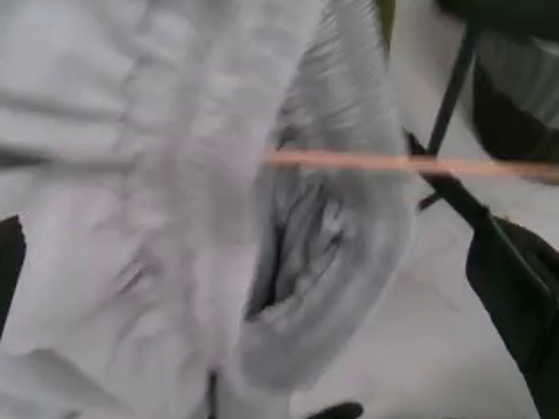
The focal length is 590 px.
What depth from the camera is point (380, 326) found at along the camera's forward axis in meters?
1.164

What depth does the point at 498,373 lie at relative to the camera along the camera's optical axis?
1117mm

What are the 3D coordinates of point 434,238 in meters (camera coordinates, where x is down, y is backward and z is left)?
(0.062, -1.252, -0.313)

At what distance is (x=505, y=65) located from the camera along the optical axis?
114.0cm

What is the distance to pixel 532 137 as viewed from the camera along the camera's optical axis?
3.937ft

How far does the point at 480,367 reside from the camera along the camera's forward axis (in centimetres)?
112.4

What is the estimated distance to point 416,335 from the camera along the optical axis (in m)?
1.159

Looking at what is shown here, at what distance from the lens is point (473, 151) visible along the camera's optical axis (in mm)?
1344

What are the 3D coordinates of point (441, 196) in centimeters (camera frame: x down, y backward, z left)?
(-2.3, -129.3, -33.6)

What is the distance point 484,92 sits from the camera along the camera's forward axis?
1259 mm

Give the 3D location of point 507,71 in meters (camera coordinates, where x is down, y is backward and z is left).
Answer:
(-0.250, -1.150, -0.412)

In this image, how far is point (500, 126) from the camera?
4.119ft
